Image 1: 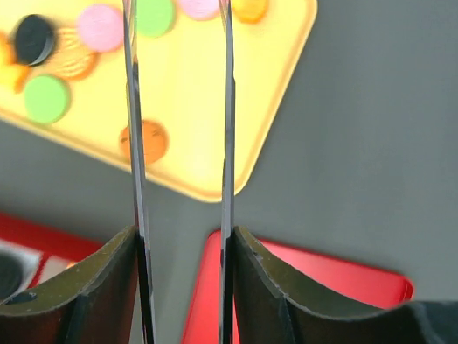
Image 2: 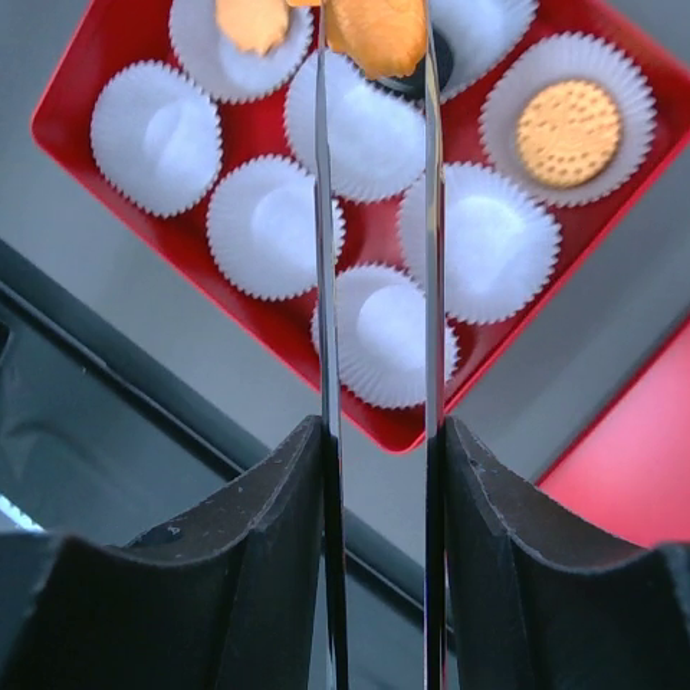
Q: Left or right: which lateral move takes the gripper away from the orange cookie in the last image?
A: left
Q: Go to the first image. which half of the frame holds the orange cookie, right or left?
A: left
